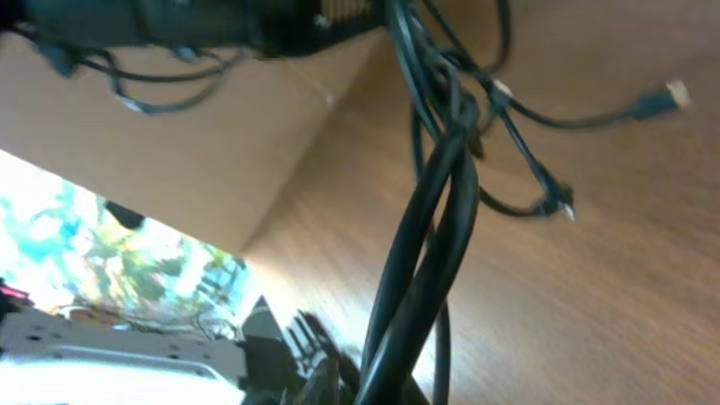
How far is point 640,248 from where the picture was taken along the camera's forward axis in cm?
37.7

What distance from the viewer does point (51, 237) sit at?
2.235 meters

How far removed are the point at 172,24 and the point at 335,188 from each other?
58.9 cm

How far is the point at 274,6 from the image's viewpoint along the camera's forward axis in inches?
9.18

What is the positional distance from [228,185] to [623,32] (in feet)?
2.411

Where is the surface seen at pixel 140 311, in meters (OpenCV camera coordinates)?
(-1.240, 0.618, 2.530)

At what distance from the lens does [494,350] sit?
0.433m

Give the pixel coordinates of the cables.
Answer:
(434, 206)

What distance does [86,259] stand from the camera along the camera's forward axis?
2.338m

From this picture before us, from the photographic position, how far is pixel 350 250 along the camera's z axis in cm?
69.1

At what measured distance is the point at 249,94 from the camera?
0.901 m

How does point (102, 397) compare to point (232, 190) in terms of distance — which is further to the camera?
point (232, 190)

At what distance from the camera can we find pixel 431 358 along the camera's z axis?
479 mm

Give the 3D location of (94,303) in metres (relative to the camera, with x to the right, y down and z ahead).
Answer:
(-1.432, 0.546, 2.418)

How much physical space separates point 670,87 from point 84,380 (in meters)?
0.576

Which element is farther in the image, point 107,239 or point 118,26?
point 107,239

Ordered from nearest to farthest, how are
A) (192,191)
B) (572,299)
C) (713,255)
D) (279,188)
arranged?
(713,255) < (572,299) < (192,191) < (279,188)

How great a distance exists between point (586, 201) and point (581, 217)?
0.060 feet
